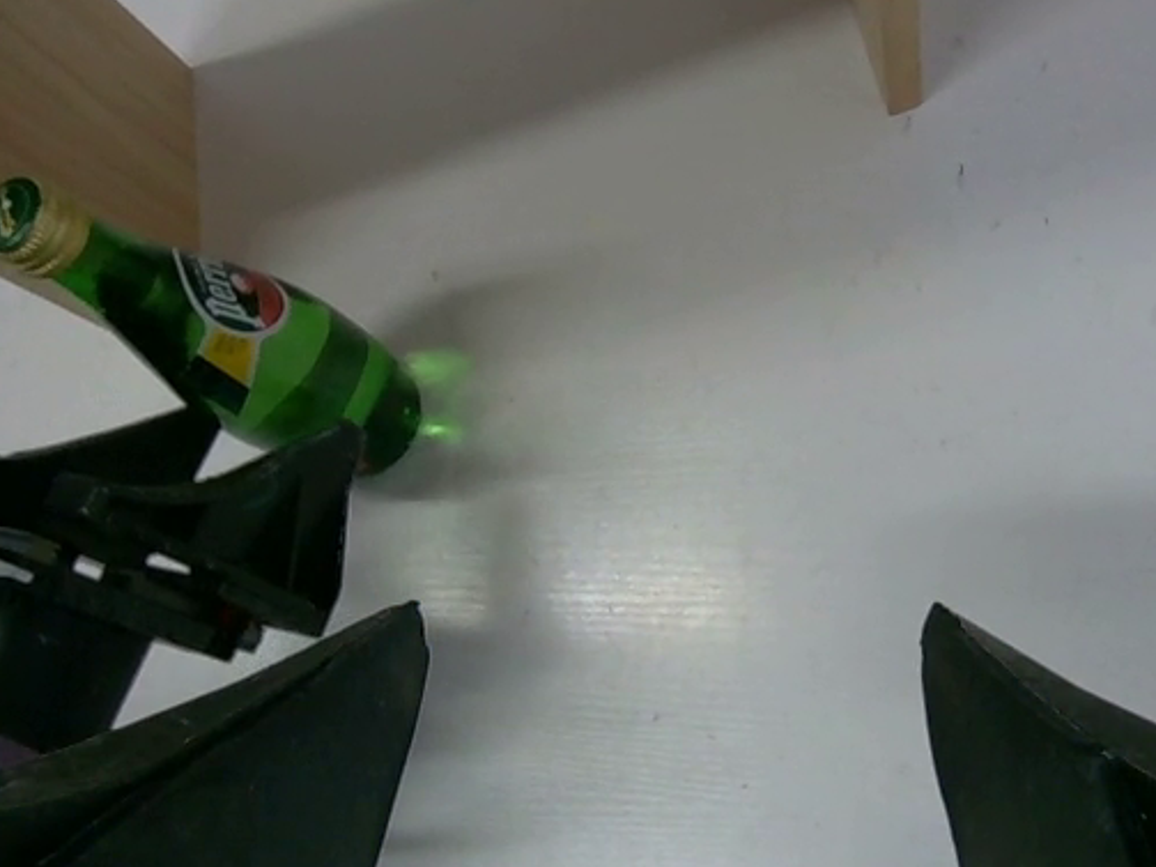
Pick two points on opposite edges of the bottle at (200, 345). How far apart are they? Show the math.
True size ≈ 5.3 cm
Edges: (179, 393), (238, 266)
Size in the image = sqrt((238 - 179)^2 + (393 - 266)^2) = 140 px
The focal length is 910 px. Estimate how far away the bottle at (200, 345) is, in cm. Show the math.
Distance from the camera = focal length * true size / size in the image = 910 * 5.3 / 140 = 34.5 cm
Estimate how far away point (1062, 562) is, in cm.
34.5
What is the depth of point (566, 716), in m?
0.382
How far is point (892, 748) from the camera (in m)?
0.346
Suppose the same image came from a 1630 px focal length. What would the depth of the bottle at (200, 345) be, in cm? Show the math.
Distance from the camera = focal length * true size / size in the image = 1630 * 5.3 / 140 = 61.7 cm
